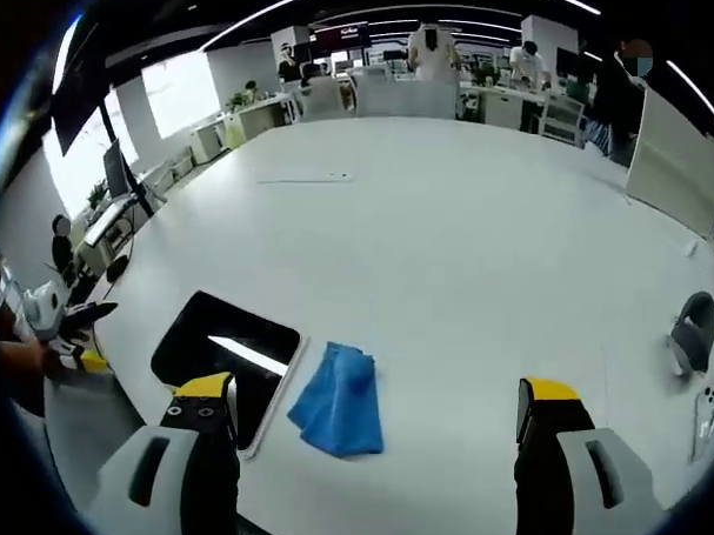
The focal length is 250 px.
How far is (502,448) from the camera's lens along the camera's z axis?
0.497 ft

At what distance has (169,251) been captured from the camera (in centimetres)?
45.1

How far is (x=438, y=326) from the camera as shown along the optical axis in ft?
0.84

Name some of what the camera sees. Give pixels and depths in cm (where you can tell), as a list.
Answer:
- white bench (468, 243): 33.4 cm
- flat dark rectangular mirror (225, 359)
- crumpled blue cleaning cloth (338, 400): 19.7 cm

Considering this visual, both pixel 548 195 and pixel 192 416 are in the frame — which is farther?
pixel 548 195

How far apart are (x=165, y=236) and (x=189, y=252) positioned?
7.41 inches

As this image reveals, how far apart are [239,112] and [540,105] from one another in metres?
4.08

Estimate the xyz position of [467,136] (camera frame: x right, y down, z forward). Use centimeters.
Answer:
(35.5, -42.5, 66.3)

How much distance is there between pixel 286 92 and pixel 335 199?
426.7 cm

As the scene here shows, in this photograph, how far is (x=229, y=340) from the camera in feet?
0.89

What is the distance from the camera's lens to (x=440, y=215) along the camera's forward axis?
38.7cm

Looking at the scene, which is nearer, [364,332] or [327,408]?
[327,408]

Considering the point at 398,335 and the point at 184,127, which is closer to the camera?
the point at 398,335

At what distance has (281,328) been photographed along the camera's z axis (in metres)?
0.28

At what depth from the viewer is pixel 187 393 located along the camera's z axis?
3.07 inches

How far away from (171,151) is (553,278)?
5252mm

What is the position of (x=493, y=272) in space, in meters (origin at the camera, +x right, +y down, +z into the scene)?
(0.180, 0.006, 0.293)

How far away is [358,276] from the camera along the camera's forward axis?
0.32 meters
